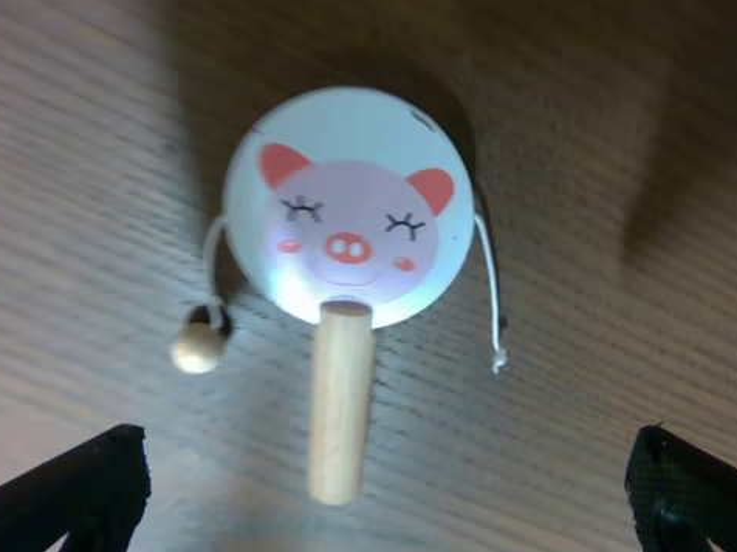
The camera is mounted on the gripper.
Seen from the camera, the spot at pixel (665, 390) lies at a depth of thirteen centimetres.
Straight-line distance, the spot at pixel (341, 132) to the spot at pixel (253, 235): three centimetres.
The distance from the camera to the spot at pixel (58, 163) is eleven centimetres.
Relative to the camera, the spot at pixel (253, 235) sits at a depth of ten centimetres.
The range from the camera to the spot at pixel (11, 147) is eleven centimetres.
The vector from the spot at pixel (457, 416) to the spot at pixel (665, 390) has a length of six centimetres.
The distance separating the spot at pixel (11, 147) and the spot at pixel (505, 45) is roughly ten centimetres.
